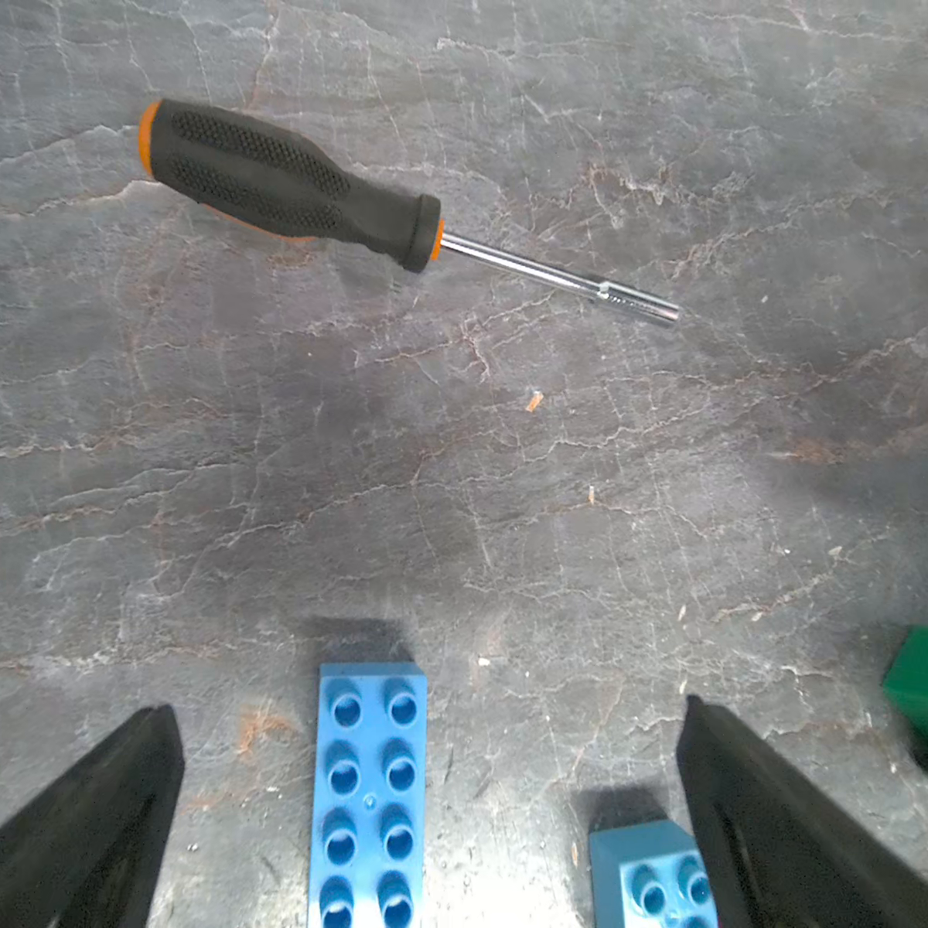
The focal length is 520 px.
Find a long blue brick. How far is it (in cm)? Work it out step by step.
Pixel: (369, 795)
Edges: (314, 794), (424, 797)
Size in pixels = sqrt((424 - 314)^2 + (797 - 794)^2) = 110 px
Real size ≈ 3.1 cm
Distance = focal length * real size / size in pixels = 520 * 3.1 / 110 = 14.7 cm
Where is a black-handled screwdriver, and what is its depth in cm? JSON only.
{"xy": [290, 180], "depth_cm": 15.9}
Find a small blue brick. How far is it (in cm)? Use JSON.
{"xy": [647, 880], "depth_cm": 15.5}
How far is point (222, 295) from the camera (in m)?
0.18
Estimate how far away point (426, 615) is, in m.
0.17
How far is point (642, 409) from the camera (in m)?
0.20
